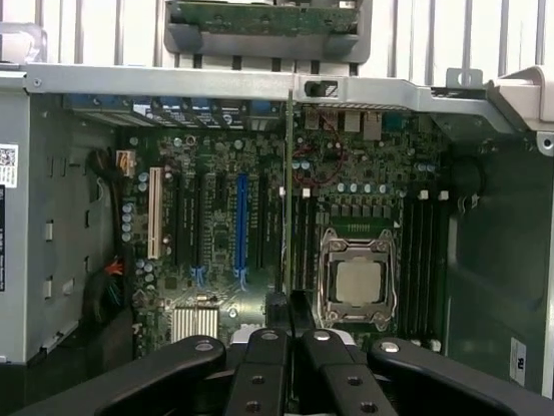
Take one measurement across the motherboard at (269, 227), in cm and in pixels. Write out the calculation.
True size ≈ 31.0 cm
Edges: (123, 234), (440, 220)
Size in pixels = √((440 − 123)² + (234 − 220)²) = 317 px
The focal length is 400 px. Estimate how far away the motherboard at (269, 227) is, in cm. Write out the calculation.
Distance = focal length × true size ÷ size in pixels = 400 × 31.0 ÷ 317 = 39.1 cm
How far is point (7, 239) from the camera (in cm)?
23.4
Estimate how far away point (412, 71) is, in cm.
40.8
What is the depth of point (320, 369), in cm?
8.8
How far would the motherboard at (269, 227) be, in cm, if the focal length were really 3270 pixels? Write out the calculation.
Distance = focal length × true size ÷ size in pixels = 3270 × 31.0 ÷ 317 = 319.8 cm
